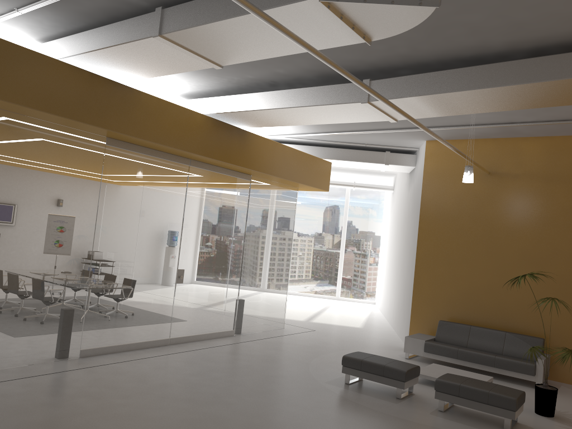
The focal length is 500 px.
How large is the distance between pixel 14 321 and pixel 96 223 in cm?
171

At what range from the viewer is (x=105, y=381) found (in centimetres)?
631

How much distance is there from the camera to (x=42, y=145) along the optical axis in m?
6.64

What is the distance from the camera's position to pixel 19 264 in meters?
6.48

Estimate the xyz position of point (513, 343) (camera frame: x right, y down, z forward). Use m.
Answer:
(4.13, 2.34, 9.00)

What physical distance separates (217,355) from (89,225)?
2.96 metres

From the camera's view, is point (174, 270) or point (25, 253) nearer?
point (25, 253)

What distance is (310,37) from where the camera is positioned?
507cm

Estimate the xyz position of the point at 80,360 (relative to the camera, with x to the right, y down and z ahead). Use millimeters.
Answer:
(-2952, 2101, 7124)

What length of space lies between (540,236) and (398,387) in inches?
178

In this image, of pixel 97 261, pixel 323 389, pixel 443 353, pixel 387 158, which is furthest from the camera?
pixel 387 158

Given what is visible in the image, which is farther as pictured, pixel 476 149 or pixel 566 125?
pixel 476 149

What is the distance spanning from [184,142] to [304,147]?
4721 millimetres

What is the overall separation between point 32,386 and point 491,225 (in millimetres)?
8318

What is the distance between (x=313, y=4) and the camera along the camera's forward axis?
437cm

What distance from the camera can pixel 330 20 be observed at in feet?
15.3

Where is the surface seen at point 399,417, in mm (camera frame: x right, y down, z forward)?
(1389, 2493, 6083)

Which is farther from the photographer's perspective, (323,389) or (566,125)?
(566,125)

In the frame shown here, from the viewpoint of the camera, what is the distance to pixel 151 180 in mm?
8156

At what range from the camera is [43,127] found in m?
6.64

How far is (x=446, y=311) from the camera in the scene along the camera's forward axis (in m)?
10.2

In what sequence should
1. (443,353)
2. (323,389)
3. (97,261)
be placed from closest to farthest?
(323,389), (97,261), (443,353)

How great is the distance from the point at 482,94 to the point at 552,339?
5357mm
